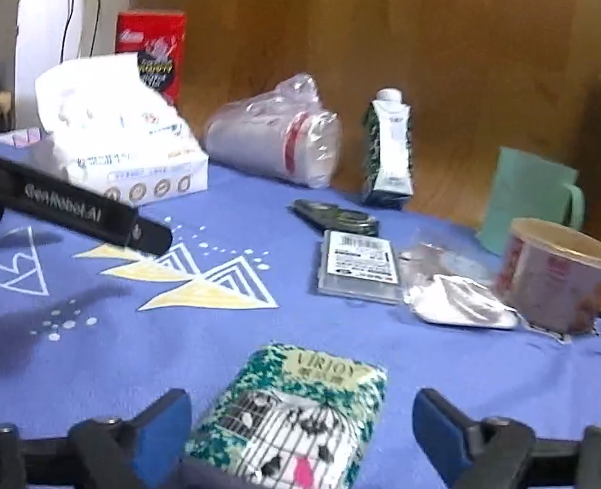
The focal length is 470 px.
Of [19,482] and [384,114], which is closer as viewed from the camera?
[19,482]

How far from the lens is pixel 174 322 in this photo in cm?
24.3

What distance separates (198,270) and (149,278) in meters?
0.033

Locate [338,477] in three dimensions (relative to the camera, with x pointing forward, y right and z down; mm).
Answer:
(116, 10, 61)

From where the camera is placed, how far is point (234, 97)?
26.45 inches

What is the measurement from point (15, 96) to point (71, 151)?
53.6 centimetres

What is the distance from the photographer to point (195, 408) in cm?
18.7

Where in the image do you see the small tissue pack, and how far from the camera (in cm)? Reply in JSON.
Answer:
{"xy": [295, 425], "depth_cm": 12.9}

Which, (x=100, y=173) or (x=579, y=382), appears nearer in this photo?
(x=579, y=382)

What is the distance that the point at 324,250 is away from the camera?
1.087 feet

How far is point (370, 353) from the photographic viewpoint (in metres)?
0.239

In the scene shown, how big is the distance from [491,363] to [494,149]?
1.137 ft

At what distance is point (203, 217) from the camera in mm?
390

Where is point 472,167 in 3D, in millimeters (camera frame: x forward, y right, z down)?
(530, 200, -92)

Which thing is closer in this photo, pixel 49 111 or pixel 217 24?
pixel 49 111

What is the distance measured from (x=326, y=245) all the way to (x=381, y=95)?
0.262m

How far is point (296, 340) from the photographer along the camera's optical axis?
24.3 centimetres

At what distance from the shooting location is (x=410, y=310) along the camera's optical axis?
11.18 inches
